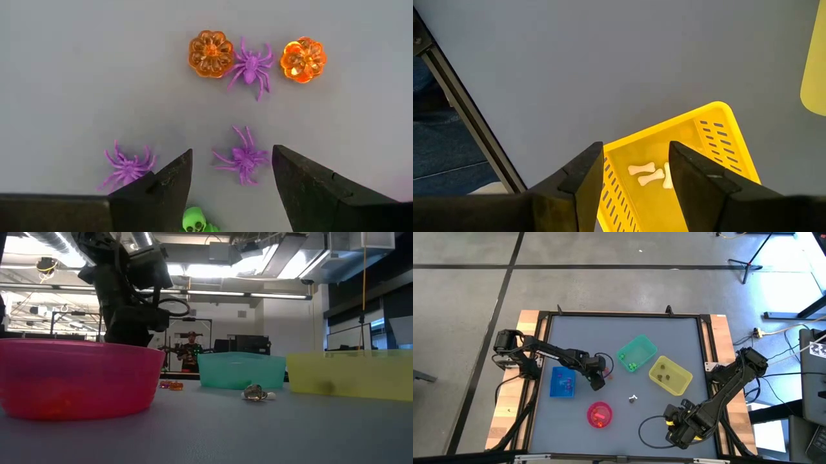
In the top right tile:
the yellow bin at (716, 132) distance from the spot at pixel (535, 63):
17.4 cm.
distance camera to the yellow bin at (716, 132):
16.3 cm.
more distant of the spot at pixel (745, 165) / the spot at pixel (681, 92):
The spot at pixel (681, 92).
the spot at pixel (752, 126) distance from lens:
18.9 cm.
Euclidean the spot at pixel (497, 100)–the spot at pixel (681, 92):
18.1 cm.
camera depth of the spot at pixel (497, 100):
21.2 cm.
